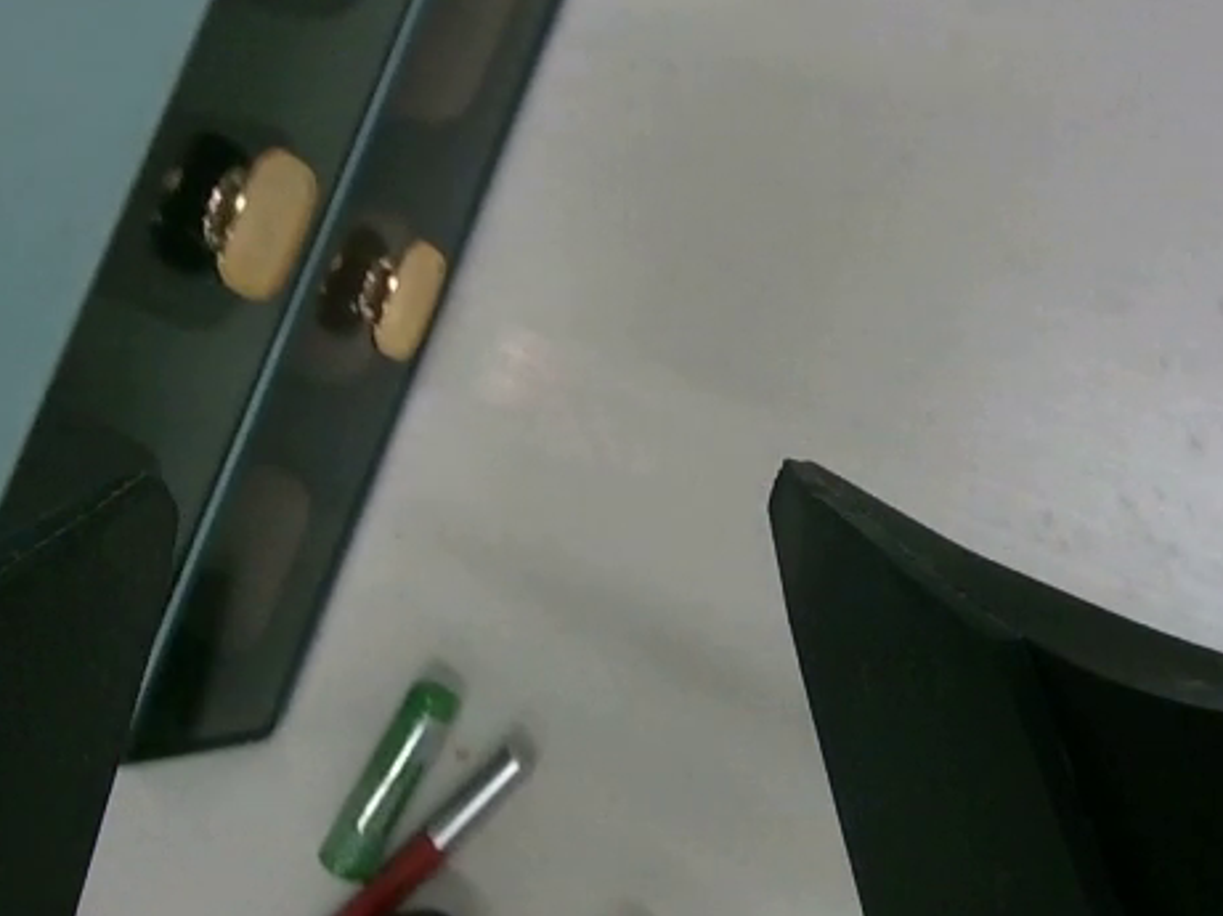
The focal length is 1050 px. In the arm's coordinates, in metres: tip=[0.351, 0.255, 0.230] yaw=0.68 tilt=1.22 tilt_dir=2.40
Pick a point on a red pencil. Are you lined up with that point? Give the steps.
Red pencil: at (497, 779)
Where the gripper would land if lowered straight down: (747, 601)
Gap right in the image ≈ -0.084 m
Gap up in the image ≈ -0.053 m
Image right, in the arm's axes = (cos(yaw), sin(yaw)) = (cos(0.68), sin(0.68)) = (0.778, 0.629)
Image up, in the arm's axes = (-sin(yaw), cos(yaw)) = (-0.629, 0.778)
Move = gap right × image right + gap up × image up = -0.084 × (0.778, 0.629) + (-0.053) × (-0.629, 0.778) = (-0.032, -0.094) m
Target = tip + move = (0.351, 0.255) + (-0.032, -0.094) = (0.319, 0.161) m
Length of the move = √((-0.032)² + (-0.094)²) = 0.099 m
Lined up (within 0.02 m)? 0.099 ≥ 0.02, so no
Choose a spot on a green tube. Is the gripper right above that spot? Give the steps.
Green tube: at (356, 840)
Where the gripper would land if lowered straight down: (747, 601)
Gap right in the image ≈ -0.133 m
Gap up in the image ≈ -0.072 m
Image right, in the arm's axes = (cos(yaw), sin(yaw)) = (cos(0.68), sin(0.68)) = (0.778, 0.629)
Image up, in the arm's axes = (-sin(yaw), cos(yaw)) = (-0.629, 0.778)
Move = gap right × image right + gap up × image up = -0.133 × (0.778, 0.629) + (-0.072) × (-0.629, 0.778) = (-0.058, -0.140) m
Target = tip + move = (0.351, 0.255) + (-0.058, -0.140) = (0.293, 0.115) m
Length of the move = √((-0.058)² + (-0.140)²) = 0.152 m
Lined up (within 0.02 m)? 0.152 ≥ 0.02, so no
